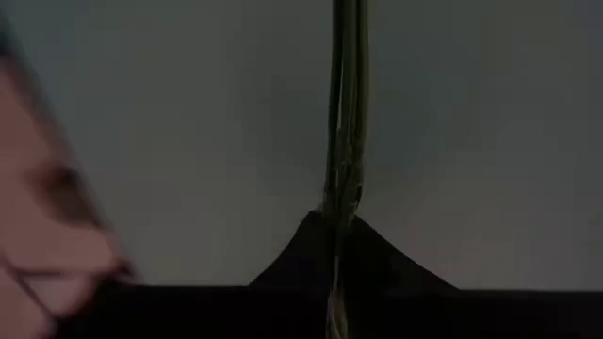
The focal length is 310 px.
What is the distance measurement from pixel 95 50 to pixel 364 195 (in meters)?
0.098

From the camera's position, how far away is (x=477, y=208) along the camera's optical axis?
106 millimetres

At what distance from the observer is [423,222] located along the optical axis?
4.40 inches

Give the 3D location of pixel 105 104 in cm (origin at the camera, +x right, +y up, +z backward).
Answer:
(-6.9, 2.3, -10.5)

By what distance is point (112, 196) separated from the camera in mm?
126

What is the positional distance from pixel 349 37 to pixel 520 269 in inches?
4.27

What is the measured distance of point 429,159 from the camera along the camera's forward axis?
0.098 meters

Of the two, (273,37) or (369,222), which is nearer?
(273,37)

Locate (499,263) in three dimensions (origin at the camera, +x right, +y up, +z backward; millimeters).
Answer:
(75, -35, -117)

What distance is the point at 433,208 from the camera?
108 mm

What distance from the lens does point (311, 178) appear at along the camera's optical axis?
10.8 cm

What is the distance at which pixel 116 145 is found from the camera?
0.112 meters

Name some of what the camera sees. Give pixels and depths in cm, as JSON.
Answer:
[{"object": "thin green stem", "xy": [344, 201], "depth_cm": 10.7}]

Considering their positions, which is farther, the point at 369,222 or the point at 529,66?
the point at 369,222

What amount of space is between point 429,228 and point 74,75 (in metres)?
0.133

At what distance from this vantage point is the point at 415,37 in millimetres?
79

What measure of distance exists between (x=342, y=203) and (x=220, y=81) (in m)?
0.057
